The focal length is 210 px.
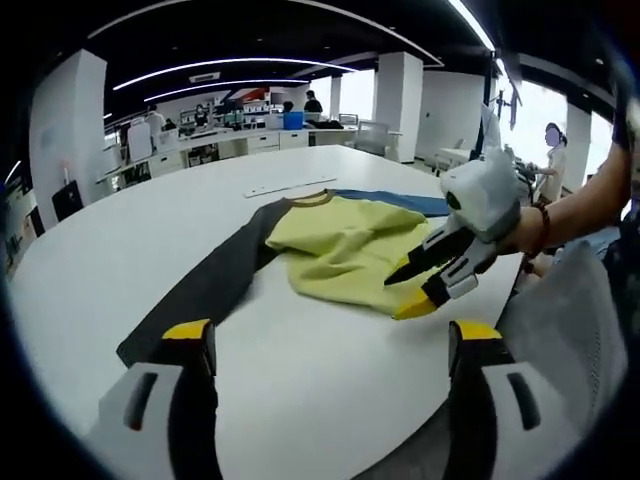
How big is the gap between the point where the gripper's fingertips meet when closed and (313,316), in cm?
12.2

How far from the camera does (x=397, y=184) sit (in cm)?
66.1

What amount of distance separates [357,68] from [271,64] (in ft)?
8.27

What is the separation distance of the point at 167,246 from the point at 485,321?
1.816 ft

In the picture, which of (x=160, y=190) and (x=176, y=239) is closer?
(x=176, y=239)

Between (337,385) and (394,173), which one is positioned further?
(394,173)

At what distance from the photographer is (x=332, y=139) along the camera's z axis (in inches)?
132.09

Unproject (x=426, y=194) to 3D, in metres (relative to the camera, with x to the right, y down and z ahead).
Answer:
(0.304, -0.131, 0.604)

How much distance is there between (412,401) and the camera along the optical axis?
14.5cm

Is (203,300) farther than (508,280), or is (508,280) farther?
(508,280)

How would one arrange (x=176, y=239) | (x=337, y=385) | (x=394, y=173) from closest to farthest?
1. (x=337, y=385)
2. (x=176, y=239)
3. (x=394, y=173)

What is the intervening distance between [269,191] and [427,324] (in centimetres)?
49.2

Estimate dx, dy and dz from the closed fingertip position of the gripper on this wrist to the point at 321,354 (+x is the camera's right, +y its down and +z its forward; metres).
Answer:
(-0.006, 0.072, 0.070)

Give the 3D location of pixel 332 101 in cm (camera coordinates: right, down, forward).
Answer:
(10.2, -437.2, 586.0)

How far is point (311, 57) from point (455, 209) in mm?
6226

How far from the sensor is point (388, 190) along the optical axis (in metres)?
0.60

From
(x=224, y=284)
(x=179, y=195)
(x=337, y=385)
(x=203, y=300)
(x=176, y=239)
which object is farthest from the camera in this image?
(x=179, y=195)

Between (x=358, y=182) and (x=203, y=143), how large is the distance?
2.06 m

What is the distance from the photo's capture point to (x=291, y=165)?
78.7 cm

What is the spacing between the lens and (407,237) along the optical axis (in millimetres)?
375

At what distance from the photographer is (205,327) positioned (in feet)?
0.28

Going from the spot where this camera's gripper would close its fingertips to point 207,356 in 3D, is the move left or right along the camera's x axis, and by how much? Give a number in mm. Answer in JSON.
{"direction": "left", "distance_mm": 54}

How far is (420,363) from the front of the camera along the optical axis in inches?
7.12

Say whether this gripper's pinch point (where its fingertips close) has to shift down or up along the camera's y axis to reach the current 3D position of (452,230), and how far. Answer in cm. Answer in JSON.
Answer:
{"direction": "up", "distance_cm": 5.8}

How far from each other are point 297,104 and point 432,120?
14.157 feet

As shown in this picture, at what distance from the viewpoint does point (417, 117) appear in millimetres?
3954

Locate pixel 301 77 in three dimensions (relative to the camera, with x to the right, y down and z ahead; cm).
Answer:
(-96.2, -548.7, 575.0)
